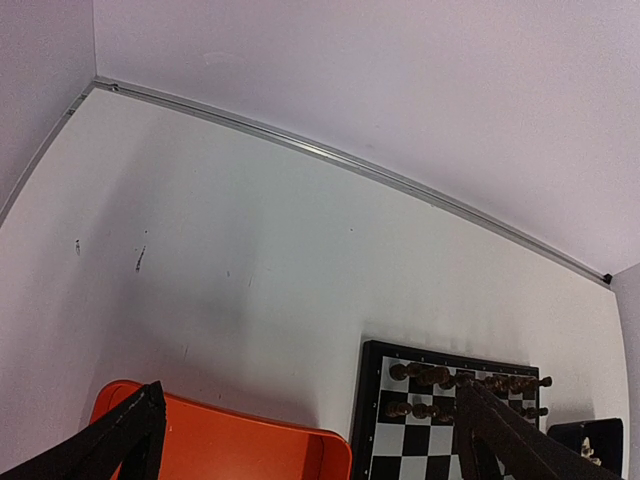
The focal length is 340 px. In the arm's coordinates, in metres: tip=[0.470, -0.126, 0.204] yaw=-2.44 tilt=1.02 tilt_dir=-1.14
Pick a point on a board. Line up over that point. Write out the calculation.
Board: at (407, 447)
Going straight down, the gripper lands at: (228, 408)
Offset right in the image ≈ 0.174 m
Offset up in the image ≈ -0.039 m
Image right, in the arm's axes = (cos(yaw), sin(yaw)) = (cos(-2.44), sin(-2.44)) = (-0.764, -0.645)
Image up, in the arm's axes = (-sin(yaw), cos(yaw)) = (0.645, -0.764)
Move = offset right * image right + offset up * image up = 0.174 * (-0.764, -0.645) + (-0.039) * (0.645, -0.764) = (-0.158, -0.082) m
Target = tip + move = (0.470, -0.126) + (-0.158, -0.082) = (0.312, -0.208) m
Length of the move = sqrt((-0.158)^2 + (-0.082)^2) = 0.178 m
Lined up already (within 0.02 m)? 0.178 >= 0.02, so no
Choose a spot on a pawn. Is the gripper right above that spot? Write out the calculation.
Pawn: at (396, 409)
Going straight down, the gripper lands at: (228, 408)
Offset right in the image ≈ 0.151 m
Offset up in the image ≈ -0.001 m
Image right, in the arm's axes = (cos(yaw), sin(yaw)) = (cos(-2.44), sin(-2.44)) = (-0.764, -0.645)
Image up, in the arm's axes = (-sin(yaw), cos(yaw)) = (0.645, -0.764)
Move = offset right * image right + offset up * image up = 0.151 * (-0.764, -0.645) + (-0.001) * (0.645, -0.764) = (-0.116, -0.097) m
Target = tip + move = (0.470, -0.126) + (-0.116, -0.097) = (0.354, -0.223) m
Length of the move = sqrt((-0.116)^2 + (-0.097)^2) = 0.151 m
Lined up (within 0.02 m)? 0.151 >= 0.02, so no
